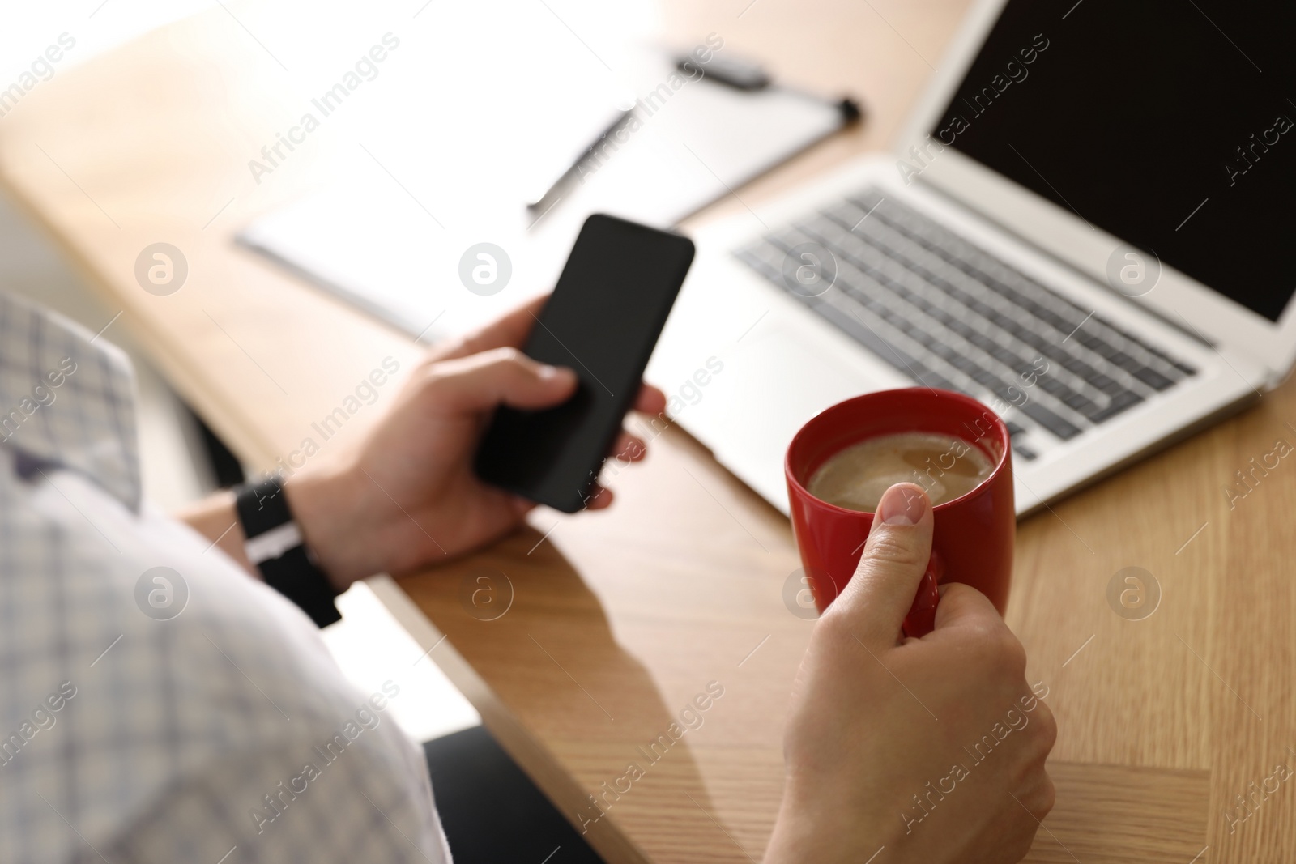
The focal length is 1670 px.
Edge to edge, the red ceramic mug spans 8 centimeters.
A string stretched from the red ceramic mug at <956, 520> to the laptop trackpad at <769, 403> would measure 18 centimeters.
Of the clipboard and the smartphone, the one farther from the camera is the clipboard.
